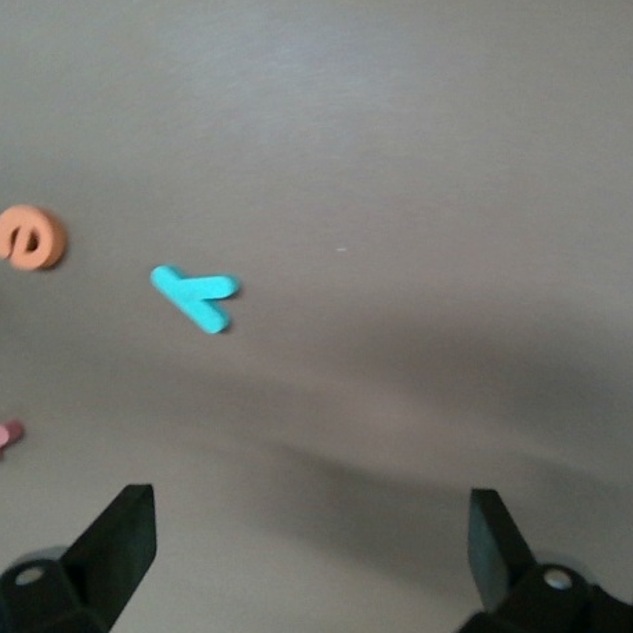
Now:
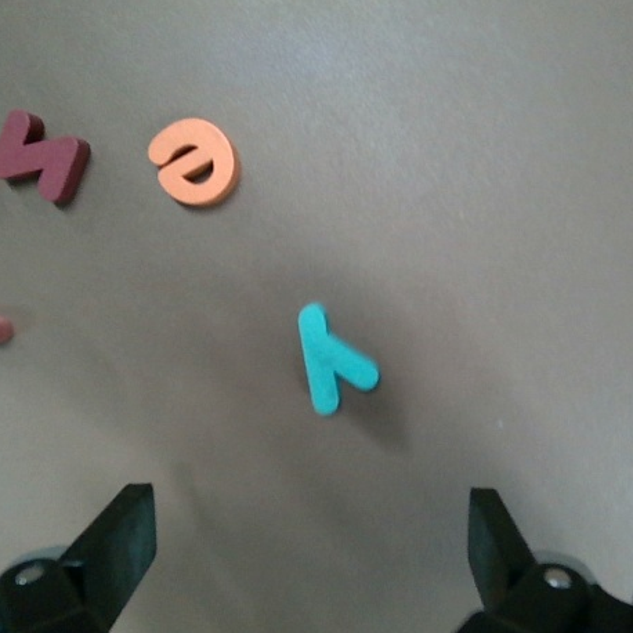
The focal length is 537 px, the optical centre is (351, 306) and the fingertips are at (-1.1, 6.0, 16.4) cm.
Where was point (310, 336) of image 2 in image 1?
[170, 289]
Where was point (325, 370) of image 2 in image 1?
[194, 303]
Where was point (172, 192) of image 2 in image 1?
[29, 266]
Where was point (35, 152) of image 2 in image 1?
out of view
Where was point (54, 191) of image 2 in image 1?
out of view
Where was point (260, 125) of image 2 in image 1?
[46, 182]
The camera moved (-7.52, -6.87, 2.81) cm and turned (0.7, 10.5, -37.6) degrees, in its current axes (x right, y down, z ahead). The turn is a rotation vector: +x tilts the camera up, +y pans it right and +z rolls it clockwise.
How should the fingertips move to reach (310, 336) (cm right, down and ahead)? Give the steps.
Same point in image 1: (170, 289)
Lens distortion: small
Corrected for the turn = (170, 289) rotated by (-0.7, -10.5, 37.6) degrees = (111, 146)
Parallax in x = 111 − 310 = -199 px
Pixels from centre = 111 − 351 = -240 px
Depth = (focal length × move right − pixels from centre × move ahead) ÷ parallax = (537 × (-7.52) − (-240) × 2.81) ÷ (-199) = (-4038.24 − (-674.4)) ÷ (-199) = -3363.84 ÷ (-199) = 16.9 cm
Right of the camera = (x − centre x) × depth ÷ focal length = (310 − 351) × 16.9 ÷ 537 = -1.3 cm
Down from the camera = (y − centre y) × depth ÷ focal length = (336 − 306) × 16.9 ÷ 537 = 0.9 cm
From the fingertips = (right, down, depth) − fingertips = (-1.3, 0.9, 16.9) − (-1.1, 6.0, 16.4) = (-0.2, -5.1, 0.5) cm
Is that point where the fingertips would close? no
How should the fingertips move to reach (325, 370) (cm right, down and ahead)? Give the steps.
Same point in image 1: (194, 303)
Lens distortion: small
Corrected for the turn = (194, 303) rotated by (-0.7, -10.5, 37.6) degrees = (123, 175)
Parallax in x = 123 − 325 = -202 px
Pixels from centre = 123 − 351 = -228 px
Depth = (focal length × move right − pixels from centre × move ahead) ÷ parallax = (537 × (-7.52) − (-228) × 2.81) ÷ (-202) = (-4038.24 − (-640.68)) ÷ (-202) = -3397.56 ÷ (-202) = 16.8 cm
Right of the camera = (x − centre x) × depth ÷ focal length = (325 − 351) × 16.8 ÷ 537 = -0.8 cm
Down from the camera = (y − centre y) × depth ÷ focal length = (370 − 306) × 16.8 ÷ 537 = 2.0 cm
From the fingertips = (right, down, depth) − fingertips = (-0.8, 2.0, 16.8) − (-1.1, 6.0, 16.4) = (0.3, -4.0, 0.4) cm
Is that point where the fingertips would close? no
